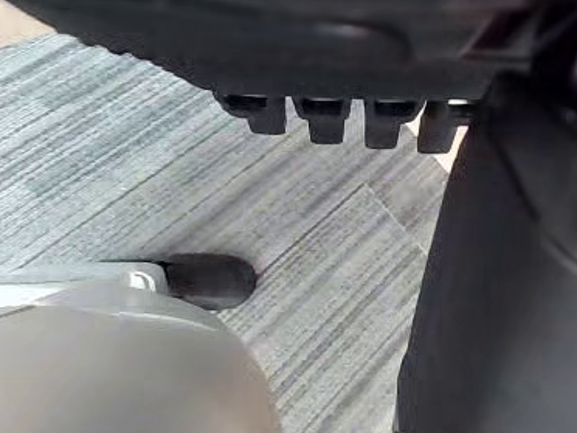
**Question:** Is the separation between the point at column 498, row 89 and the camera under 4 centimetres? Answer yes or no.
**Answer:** no

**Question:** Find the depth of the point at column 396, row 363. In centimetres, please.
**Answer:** I'd estimate 60.2 centimetres.

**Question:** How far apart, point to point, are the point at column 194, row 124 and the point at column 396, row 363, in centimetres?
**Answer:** It's about 40.2 centimetres.

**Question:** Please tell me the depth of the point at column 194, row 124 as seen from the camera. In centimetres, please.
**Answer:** About 60.4 centimetres.

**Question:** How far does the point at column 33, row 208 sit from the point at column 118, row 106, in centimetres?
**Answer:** Looks like 14.8 centimetres.

